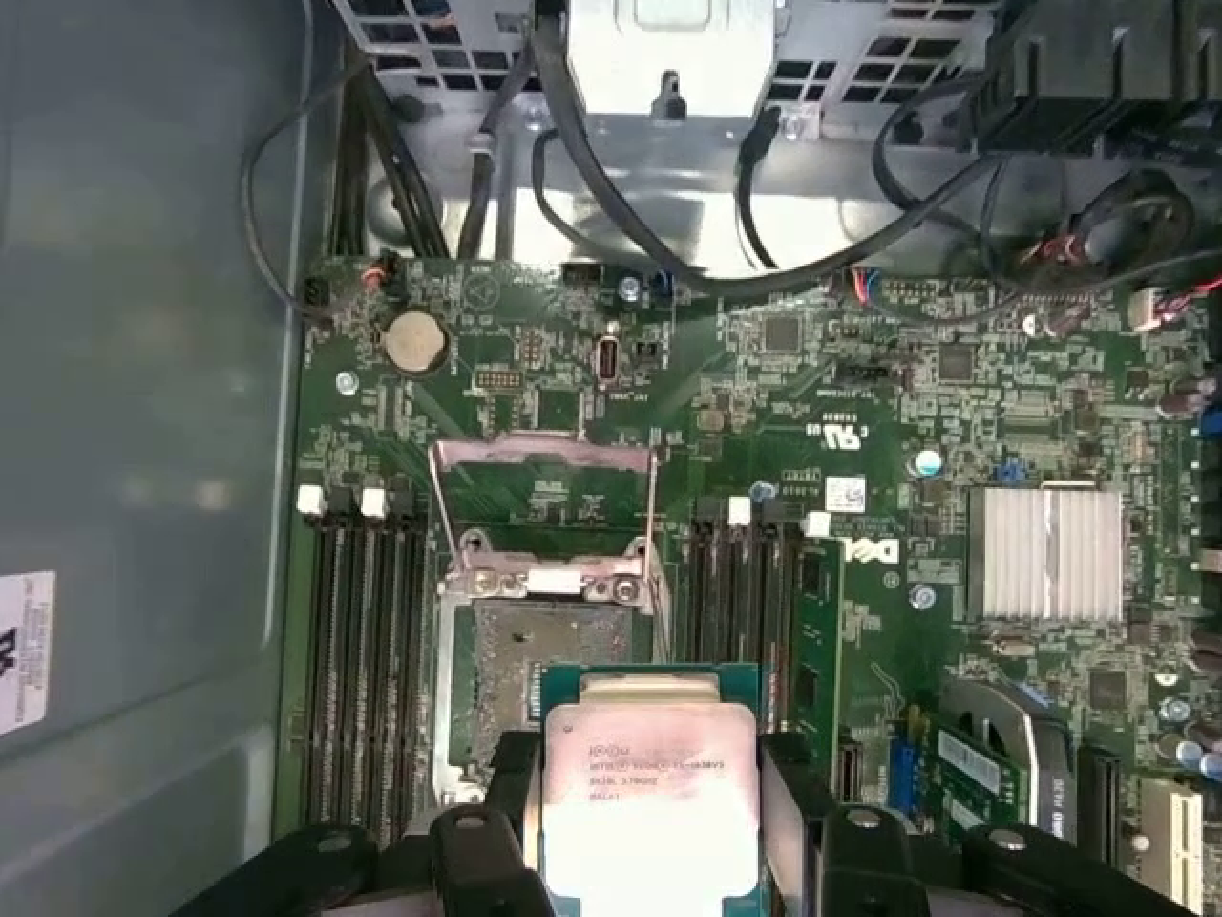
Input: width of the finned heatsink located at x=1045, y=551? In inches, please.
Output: approximately 1.9 inches
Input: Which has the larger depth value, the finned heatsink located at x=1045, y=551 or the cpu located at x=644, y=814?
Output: the finned heatsink
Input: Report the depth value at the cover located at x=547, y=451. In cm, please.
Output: approximately 25.3 centimetres
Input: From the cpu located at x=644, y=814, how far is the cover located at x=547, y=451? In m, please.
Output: approximately 0.128 metres
